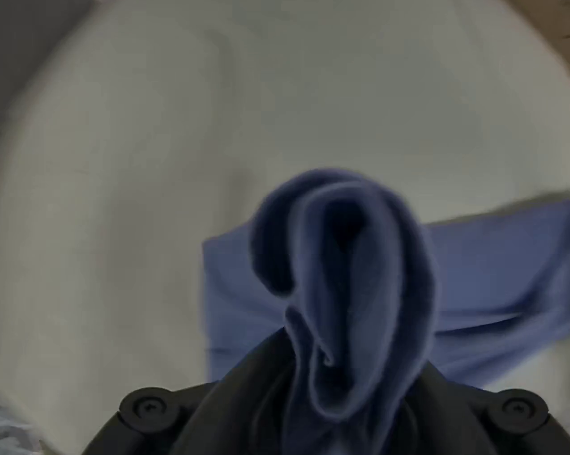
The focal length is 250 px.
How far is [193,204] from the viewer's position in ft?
0.693

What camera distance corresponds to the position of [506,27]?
298 mm

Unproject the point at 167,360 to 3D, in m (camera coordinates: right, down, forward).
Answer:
(-0.098, 0.107, 0.177)

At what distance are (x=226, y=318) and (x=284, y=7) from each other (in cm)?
42.2

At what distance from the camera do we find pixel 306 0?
0.302m

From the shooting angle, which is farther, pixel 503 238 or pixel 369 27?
pixel 369 27

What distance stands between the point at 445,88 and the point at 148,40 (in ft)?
1.467

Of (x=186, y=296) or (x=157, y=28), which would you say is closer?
(x=186, y=296)

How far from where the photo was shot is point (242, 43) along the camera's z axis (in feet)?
0.891

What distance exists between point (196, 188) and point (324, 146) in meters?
0.121

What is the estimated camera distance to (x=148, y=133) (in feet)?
0.778

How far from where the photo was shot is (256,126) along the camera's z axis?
0.755 ft

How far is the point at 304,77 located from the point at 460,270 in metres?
0.253

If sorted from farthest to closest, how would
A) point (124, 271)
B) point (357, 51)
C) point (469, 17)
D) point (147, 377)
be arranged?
point (469, 17) → point (357, 51) → point (124, 271) → point (147, 377)

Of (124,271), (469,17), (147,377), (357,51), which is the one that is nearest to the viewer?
(147,377)

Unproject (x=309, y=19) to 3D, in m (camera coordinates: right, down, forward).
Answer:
(0.021, -0.298, 0.282)

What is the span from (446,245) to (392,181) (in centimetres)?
7.5

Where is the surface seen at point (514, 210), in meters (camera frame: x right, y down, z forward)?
(0.236, -0.011, 0.190)

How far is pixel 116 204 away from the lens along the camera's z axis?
21.7 centimetres

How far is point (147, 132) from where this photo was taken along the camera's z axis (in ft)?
0.781

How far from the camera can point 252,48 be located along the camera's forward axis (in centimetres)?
26.6

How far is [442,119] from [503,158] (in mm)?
91

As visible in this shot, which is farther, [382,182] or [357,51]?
[357,51]
